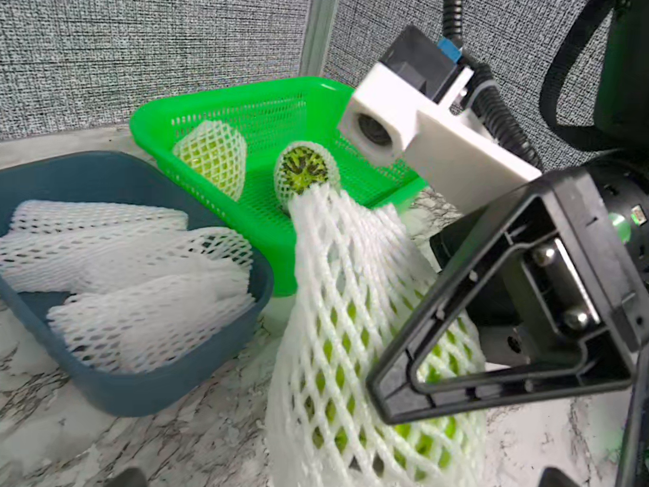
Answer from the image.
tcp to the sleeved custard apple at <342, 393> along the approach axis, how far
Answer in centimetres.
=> 2.9 centimetres.
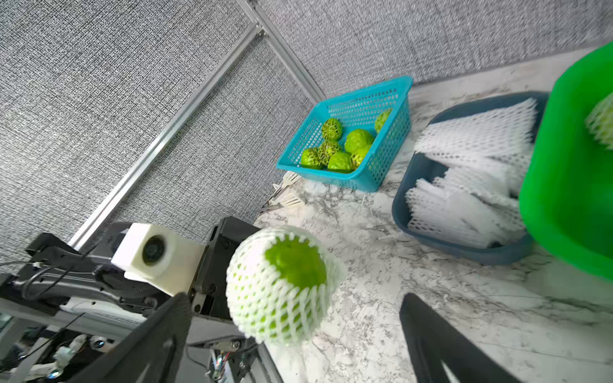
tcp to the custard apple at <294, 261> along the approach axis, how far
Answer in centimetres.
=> 3.7 centimetres.
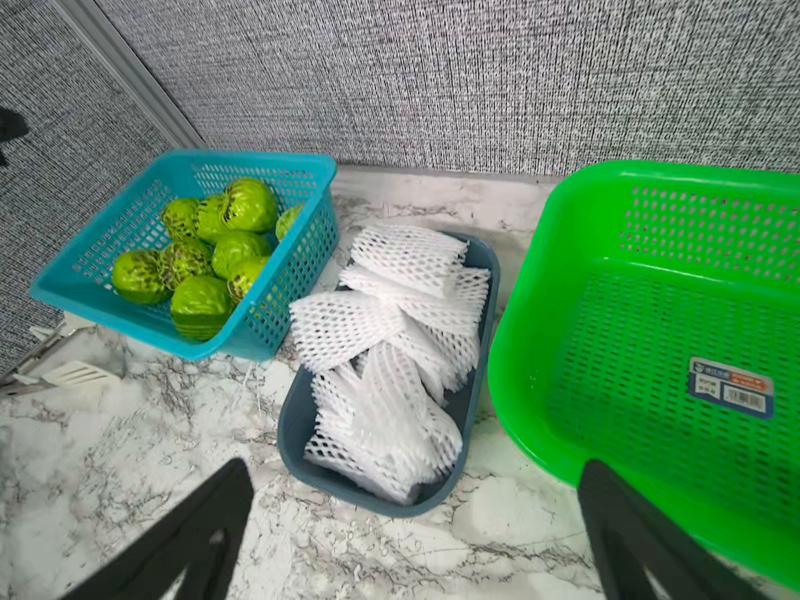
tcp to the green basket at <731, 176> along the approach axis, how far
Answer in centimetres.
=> 22.5 centimetres.
